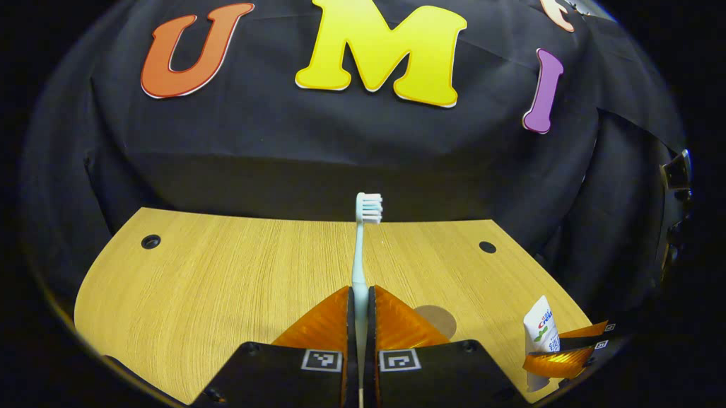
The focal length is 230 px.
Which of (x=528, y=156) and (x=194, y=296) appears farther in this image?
(x=528, y=156)

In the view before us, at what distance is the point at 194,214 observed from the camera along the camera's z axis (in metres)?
0.479

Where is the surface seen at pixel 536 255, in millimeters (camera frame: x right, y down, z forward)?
(868, 304, 862)

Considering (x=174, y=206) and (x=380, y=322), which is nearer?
(x=380, y=322)

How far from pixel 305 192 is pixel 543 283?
2.195 ft

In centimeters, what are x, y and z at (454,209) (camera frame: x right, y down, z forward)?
(26.7, 2.0, 62.5)

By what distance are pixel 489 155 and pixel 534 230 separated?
1.867ft

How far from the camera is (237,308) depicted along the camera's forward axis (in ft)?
0.952

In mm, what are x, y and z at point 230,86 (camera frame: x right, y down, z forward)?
(-275, -270, 347)

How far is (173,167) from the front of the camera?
1.333ft

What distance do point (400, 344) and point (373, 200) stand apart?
0.106 metres

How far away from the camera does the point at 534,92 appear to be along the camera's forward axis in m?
0.428

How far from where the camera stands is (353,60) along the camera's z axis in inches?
14.61

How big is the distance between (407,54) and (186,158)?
1.846 feet

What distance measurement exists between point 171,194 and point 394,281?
0.608 meters

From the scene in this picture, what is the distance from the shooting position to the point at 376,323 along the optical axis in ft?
0.324

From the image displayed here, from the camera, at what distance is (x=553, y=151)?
562mm

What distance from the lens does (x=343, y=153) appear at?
479 millimetres

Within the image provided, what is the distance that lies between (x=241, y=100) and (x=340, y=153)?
10.05 inches

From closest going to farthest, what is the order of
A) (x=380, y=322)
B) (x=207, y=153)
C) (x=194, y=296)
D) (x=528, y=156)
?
(x=380, y=322) < (x=194, y=296) < (x=207, y=153) < (x=528, y=156)

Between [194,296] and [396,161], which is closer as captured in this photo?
[194,296]

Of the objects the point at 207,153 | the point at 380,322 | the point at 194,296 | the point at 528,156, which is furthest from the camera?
the point at 528,156

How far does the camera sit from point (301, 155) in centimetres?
46.5
